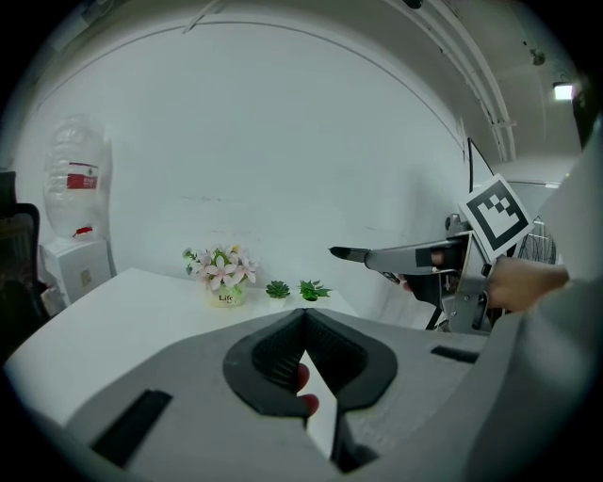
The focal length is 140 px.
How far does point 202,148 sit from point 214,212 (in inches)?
10.04

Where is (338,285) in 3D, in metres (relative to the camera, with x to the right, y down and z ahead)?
(0.176, 0.228, 0.682)

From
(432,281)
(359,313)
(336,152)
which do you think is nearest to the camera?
(432,281)

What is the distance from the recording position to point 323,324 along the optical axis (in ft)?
0.269

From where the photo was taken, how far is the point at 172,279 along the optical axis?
414mm

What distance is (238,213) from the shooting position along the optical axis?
0.500 metres

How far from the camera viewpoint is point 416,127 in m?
0.646

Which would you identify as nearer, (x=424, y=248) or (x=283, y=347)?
(x=283, y=347)

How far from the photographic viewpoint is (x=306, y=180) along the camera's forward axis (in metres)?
0.543

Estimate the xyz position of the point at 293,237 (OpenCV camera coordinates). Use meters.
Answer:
(-0.041, -0.010, 0.574)

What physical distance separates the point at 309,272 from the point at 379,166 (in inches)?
24.77

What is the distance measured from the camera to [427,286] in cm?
15.4

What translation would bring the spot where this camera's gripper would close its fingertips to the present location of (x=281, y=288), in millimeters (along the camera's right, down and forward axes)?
(-77, 97, 315)

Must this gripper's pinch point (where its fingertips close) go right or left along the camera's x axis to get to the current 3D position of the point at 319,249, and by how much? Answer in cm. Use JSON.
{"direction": "right", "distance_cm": 6.4}

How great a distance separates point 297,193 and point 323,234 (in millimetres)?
206

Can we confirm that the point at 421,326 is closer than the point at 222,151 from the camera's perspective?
No

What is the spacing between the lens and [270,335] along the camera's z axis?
0.067 meters

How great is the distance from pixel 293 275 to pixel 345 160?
558 mm

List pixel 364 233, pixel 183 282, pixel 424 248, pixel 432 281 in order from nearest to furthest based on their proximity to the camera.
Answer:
pixel 424 248 → pixel 432 281 → pixel 183 282 → pixel 364 233

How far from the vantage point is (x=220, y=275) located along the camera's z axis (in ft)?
0.981

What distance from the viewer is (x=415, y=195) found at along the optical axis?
729mm

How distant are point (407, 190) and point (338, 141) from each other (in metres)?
0.502

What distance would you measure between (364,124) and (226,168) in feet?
2.193

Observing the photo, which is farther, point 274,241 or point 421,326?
point 421,326

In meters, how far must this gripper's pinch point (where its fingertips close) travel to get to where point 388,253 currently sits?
0.105

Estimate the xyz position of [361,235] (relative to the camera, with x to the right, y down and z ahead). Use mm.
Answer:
(281, -22, 662)

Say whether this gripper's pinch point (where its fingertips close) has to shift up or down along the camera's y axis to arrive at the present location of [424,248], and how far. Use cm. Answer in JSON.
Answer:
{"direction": "up", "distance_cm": 4.5}
